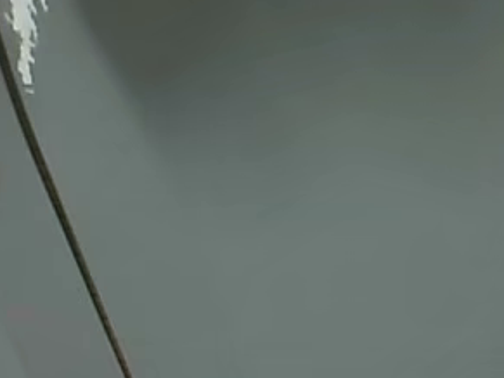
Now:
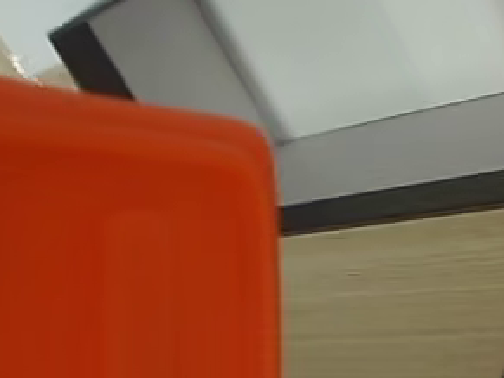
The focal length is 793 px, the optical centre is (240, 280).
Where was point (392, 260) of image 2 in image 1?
out of view
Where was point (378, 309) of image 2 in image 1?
out of view
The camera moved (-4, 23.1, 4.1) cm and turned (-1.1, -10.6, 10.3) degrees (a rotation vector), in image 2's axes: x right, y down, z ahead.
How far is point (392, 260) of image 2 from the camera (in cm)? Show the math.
Same point in image 1: out of view, so can't triangulate
Depth by eye ≈ 30.2 cm
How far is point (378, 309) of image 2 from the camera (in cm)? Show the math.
Same point in image 1: out of view, so can't triangulate
Depth by eye ≈ 32.3 cm
